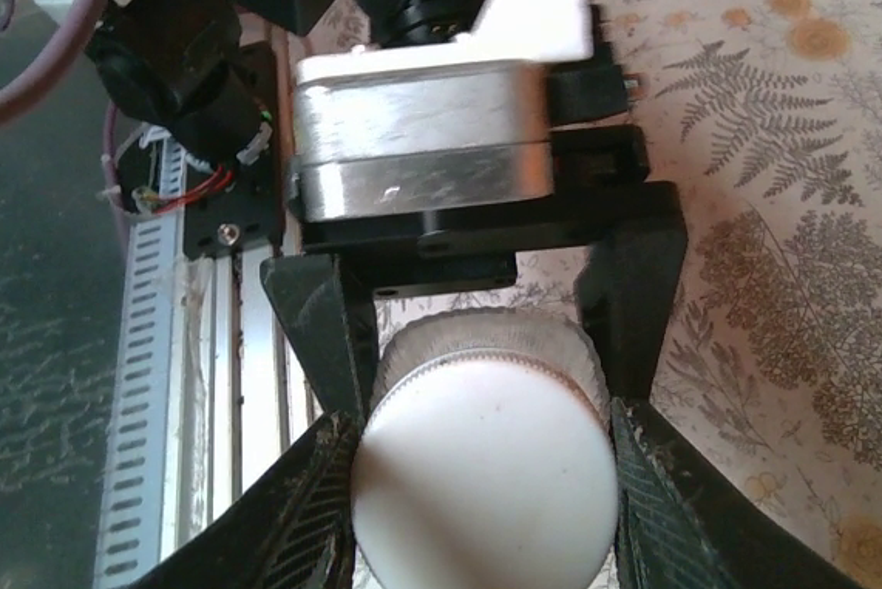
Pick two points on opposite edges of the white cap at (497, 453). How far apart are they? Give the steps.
True size ≈ 3.8 cm
Edges: (357, 453), (614, 453)
Size in pixels = 614 - 357 = 257 px
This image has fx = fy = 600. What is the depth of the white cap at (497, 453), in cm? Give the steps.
Depth = focal length * true size / size in pixels = 600 * 3.8 / 257 = 8.9 cm
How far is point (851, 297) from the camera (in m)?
0.33
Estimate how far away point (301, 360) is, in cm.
15.2
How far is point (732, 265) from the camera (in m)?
0.35
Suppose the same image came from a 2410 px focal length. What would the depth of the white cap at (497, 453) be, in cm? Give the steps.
Depth = focal length * true size / size in pixels = 2410 * 3.8 / 257 = 35.6 cm
